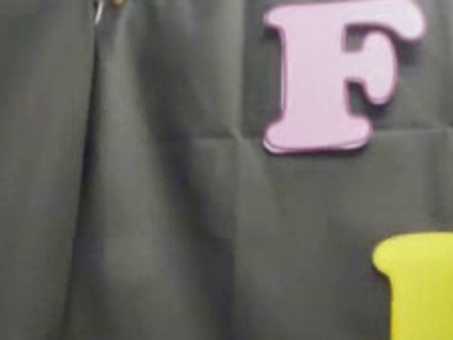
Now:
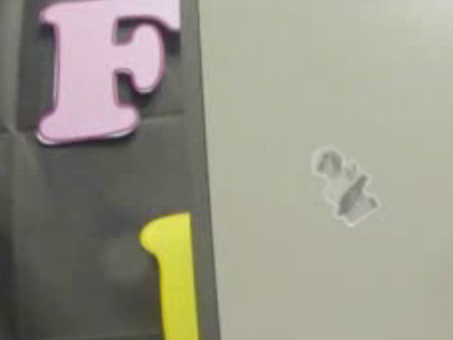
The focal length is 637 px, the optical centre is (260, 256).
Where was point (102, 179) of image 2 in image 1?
[333, 192]
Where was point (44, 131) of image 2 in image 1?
[271, 138]
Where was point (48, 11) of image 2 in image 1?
[272, 13]
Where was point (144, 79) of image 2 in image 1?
[377, 89]
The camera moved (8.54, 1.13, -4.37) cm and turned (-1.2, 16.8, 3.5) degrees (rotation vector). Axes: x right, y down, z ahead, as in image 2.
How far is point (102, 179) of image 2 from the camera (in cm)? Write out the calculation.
In image 1: (333, 192)
Lens distortion: too large to triangulate
Estimated depth: about 112.0 cm
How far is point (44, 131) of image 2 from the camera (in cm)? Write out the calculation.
In image 1: (271, 138)
Lens distortion: too large to triangulate
Estimated depth: about 113.3 cm
